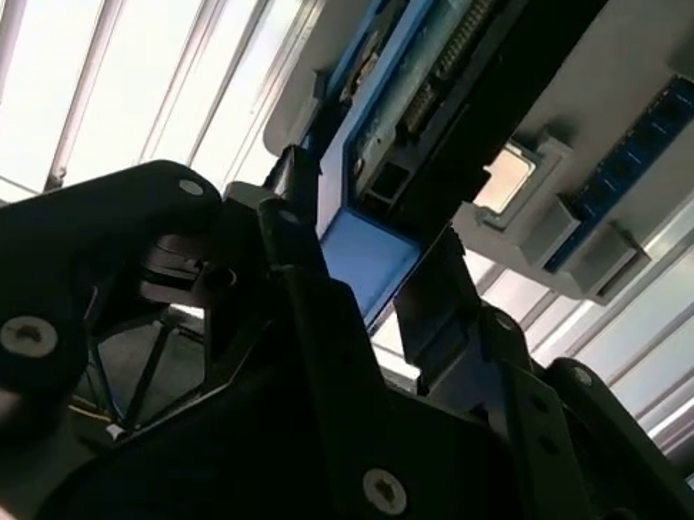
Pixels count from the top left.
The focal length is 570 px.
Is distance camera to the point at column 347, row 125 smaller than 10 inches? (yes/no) yes
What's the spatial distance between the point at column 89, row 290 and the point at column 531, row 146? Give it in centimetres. roughly 24.2 centimetres
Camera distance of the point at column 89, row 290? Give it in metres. roughly 0.081 metres
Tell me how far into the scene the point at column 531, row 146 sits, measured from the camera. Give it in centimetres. roughly 27.8 centimetres
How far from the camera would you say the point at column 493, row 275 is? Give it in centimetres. roughly 33.4 centimetres
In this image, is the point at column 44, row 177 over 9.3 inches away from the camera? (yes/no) yes
